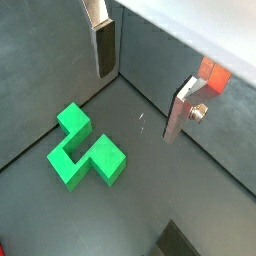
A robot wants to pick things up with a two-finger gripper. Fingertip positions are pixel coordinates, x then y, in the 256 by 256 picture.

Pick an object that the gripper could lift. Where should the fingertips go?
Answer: [[55, 182], [76, 159]]

